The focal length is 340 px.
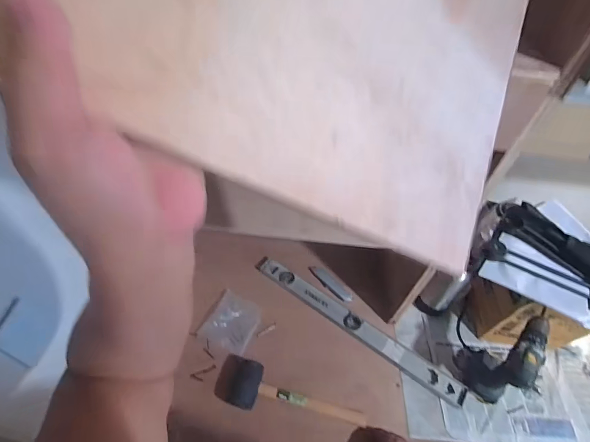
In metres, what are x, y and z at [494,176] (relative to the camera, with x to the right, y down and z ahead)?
(0.304, -0.067, 0.514)

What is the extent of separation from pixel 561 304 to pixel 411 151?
686 millimetres

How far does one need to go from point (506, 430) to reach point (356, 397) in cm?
35.4

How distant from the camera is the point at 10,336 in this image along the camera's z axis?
1.727 ft

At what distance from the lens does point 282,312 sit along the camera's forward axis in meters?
0.958

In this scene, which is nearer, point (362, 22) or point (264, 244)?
point (362, 22)

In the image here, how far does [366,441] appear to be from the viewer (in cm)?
71.1

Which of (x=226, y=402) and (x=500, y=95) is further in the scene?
(x=226, y=402)

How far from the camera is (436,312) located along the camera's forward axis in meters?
0.952

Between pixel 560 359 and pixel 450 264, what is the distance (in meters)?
0.867

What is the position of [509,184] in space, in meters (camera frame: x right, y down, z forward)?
(0.796, -0.137, 1.247)

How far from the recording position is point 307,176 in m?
0.230

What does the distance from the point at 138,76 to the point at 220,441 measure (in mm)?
824

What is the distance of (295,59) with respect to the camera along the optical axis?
21.7 centimetres

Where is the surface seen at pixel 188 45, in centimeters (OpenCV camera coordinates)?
(-5.7, -9.4, 18.0)

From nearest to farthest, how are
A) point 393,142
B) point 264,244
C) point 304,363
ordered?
1. point 393,142
2. point 304,363
3. point 264,244

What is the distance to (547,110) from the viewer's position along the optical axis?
0.428m

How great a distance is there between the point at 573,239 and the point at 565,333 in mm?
264

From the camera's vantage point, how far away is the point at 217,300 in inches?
36.44

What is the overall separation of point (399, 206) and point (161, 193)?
0.193m

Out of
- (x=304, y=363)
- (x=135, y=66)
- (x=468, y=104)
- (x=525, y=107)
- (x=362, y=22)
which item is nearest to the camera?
(x=135, y=66)

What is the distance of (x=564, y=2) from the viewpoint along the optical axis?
0.394 m

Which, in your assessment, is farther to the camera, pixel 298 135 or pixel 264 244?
pixel 264 244
